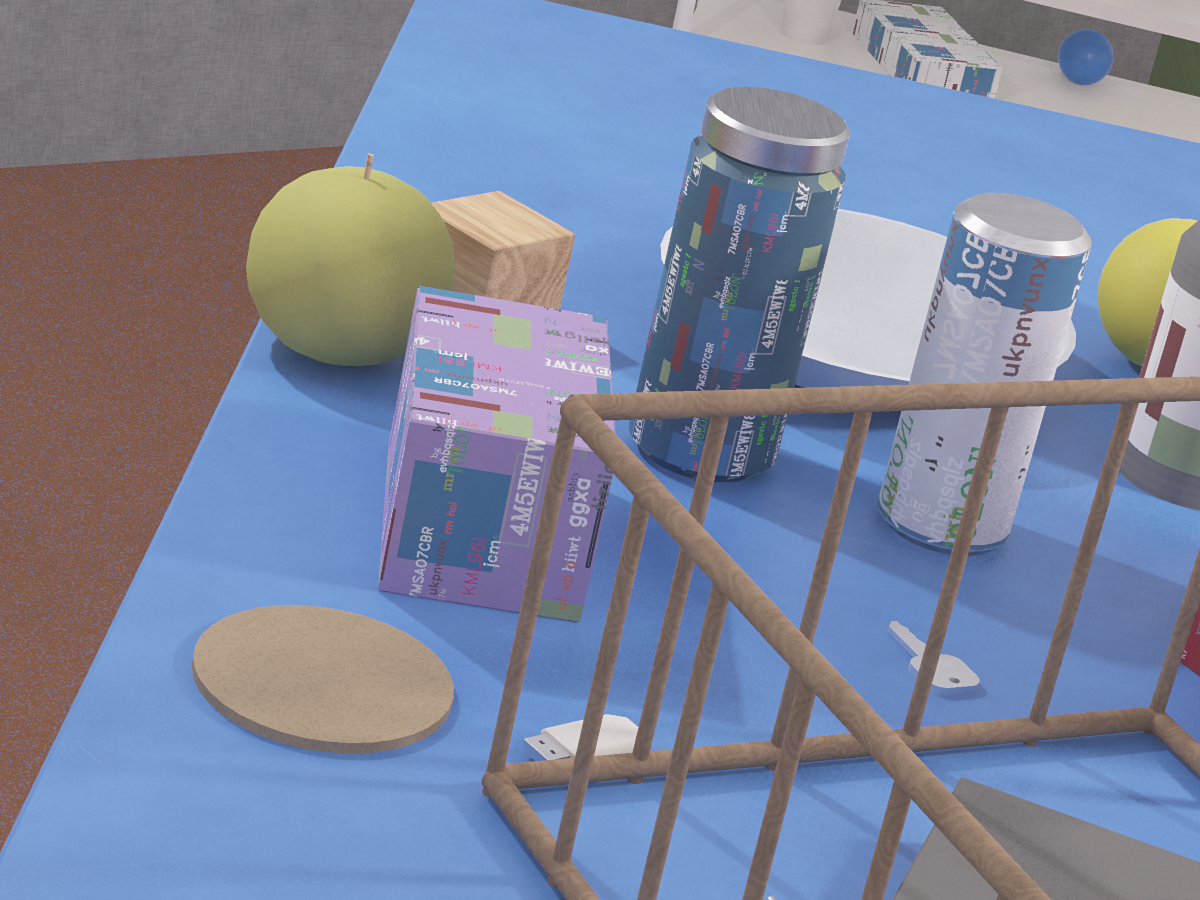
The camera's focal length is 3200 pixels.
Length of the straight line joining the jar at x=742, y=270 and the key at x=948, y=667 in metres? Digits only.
0.17
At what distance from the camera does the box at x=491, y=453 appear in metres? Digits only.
1.10
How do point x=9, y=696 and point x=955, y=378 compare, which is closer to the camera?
point x=955, y=378
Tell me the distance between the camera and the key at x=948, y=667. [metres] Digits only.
1.15
